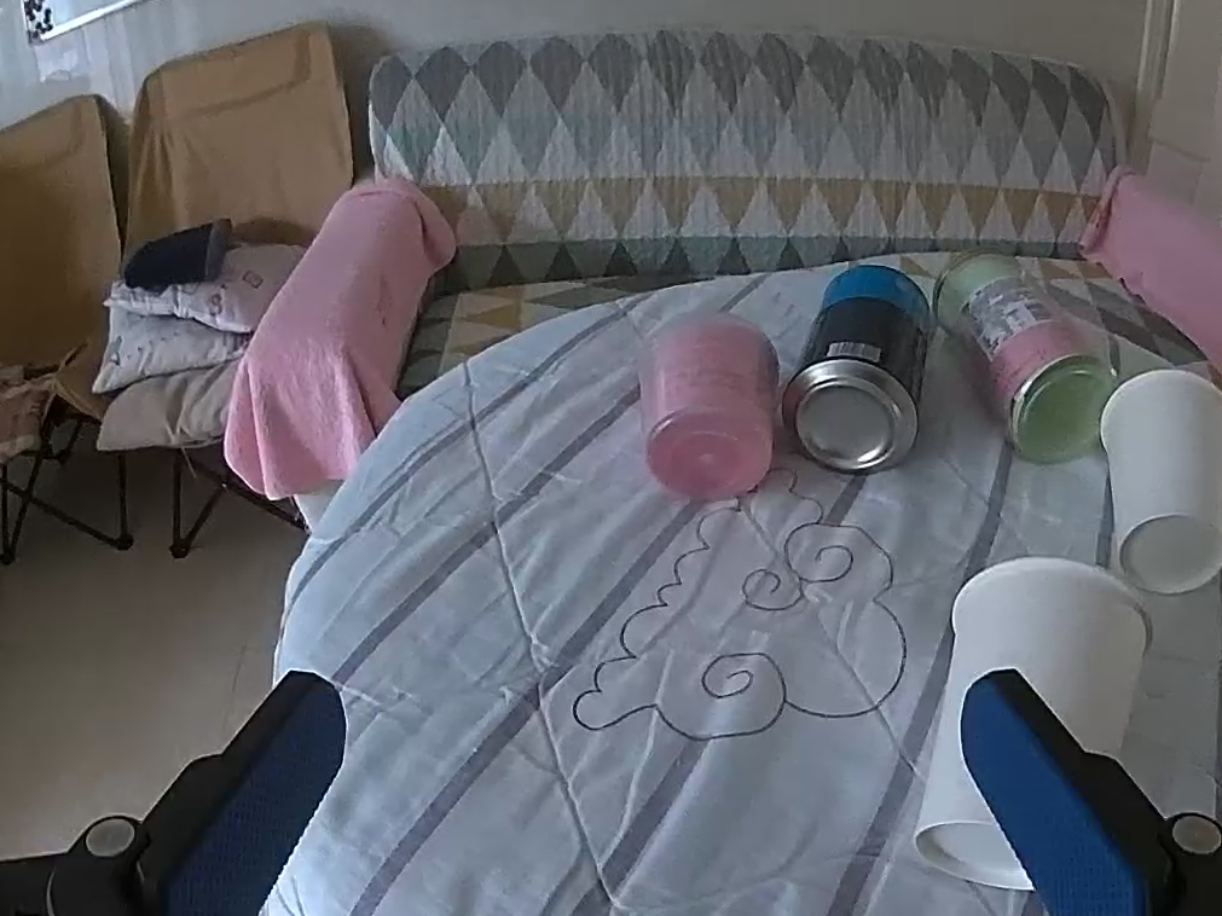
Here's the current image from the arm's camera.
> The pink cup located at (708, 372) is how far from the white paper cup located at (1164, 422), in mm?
209
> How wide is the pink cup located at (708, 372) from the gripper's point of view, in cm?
5.6
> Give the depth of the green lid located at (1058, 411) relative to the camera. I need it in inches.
12.8
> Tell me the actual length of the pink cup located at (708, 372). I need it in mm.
84
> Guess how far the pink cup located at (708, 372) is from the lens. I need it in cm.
31.5
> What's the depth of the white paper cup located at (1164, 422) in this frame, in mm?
273
